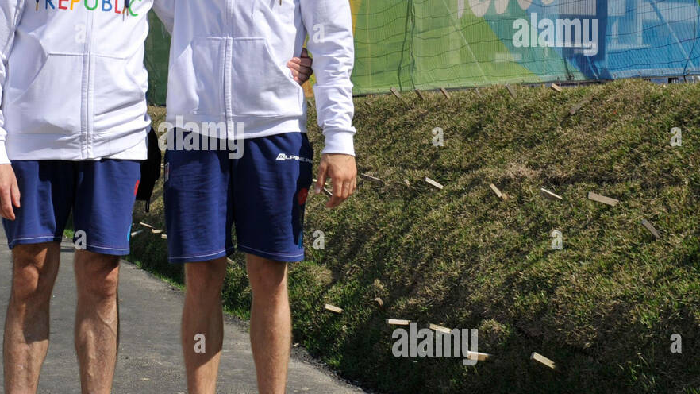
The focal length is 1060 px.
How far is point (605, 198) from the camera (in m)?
5.12
